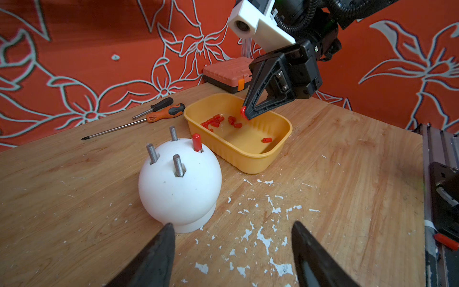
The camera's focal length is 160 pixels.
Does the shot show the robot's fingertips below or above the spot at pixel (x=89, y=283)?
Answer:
In the shot, the robot's fingertips are above the spot at pixel (x=89, y=283).
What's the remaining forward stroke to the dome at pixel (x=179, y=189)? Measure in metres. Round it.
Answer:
That'd be 0.08 metres.
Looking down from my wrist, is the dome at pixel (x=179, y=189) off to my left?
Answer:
yes
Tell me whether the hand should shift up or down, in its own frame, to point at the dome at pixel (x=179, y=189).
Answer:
Go down.
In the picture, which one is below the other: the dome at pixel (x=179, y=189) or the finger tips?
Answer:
In the picture, the finger tips are below the dome at pixel (x=179, y=189).
